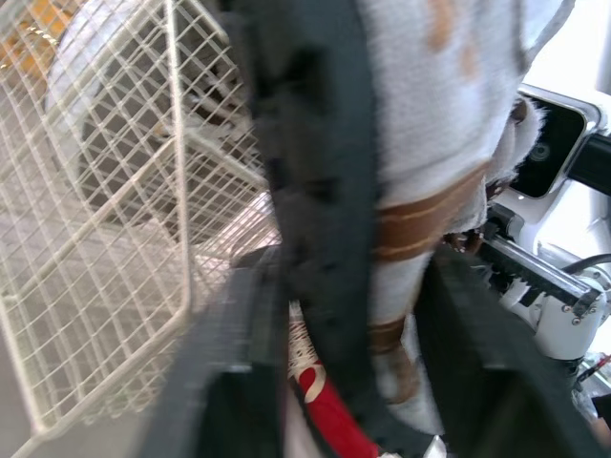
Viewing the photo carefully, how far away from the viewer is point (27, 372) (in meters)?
0.189

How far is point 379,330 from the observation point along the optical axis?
0.243 ft

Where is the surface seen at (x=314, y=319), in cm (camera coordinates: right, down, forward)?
(0.1, 1.7, 6.8)

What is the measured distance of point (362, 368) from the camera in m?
0.076

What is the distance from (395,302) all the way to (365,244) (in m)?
0.015

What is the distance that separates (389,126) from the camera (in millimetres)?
56

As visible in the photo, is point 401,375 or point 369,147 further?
point 401,375

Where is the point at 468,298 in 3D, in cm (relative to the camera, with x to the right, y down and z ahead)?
(2.8, 1.3, 6.5)

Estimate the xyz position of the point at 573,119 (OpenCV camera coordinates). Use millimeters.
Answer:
(102, -41, 144)

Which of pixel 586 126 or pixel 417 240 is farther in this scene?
pixel 586 126

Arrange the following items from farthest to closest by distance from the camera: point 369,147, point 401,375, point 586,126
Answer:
point 586,126
point 401,375
point 369,147

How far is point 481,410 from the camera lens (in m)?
0.061

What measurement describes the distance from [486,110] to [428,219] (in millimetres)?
20

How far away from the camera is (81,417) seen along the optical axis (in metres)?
0.192

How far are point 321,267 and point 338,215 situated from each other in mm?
10

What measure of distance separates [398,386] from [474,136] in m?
0.056

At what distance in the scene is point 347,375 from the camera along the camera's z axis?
0.075m

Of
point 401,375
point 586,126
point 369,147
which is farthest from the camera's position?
point 586,126

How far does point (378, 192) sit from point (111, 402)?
0.719ft

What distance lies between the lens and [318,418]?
356 mm

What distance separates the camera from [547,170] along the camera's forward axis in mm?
153

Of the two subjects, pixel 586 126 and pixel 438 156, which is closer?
pixel 438 156
